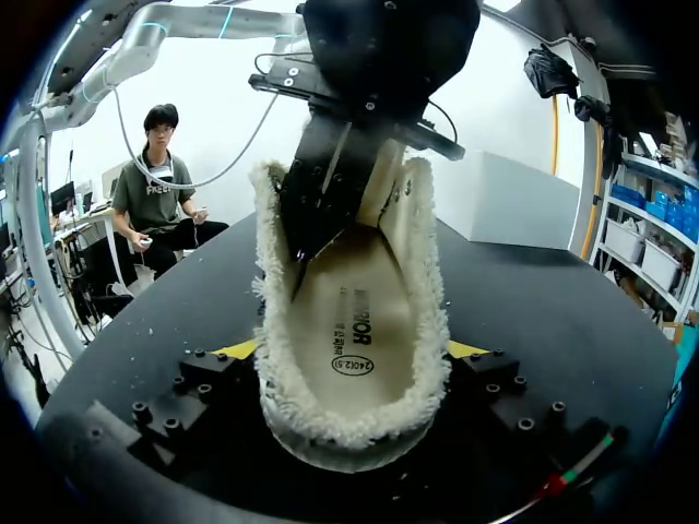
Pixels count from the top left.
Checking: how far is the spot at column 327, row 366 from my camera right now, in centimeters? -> Around 9.6 centimeters.
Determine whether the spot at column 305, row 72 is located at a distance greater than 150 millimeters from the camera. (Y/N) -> N.
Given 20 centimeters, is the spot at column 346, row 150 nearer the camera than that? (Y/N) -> Y.
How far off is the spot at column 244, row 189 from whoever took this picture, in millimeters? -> Around 1525 millimeters.
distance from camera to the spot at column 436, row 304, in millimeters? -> Around 85 millimeters.
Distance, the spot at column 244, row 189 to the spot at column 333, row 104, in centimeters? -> Around 168.9 centimeters.
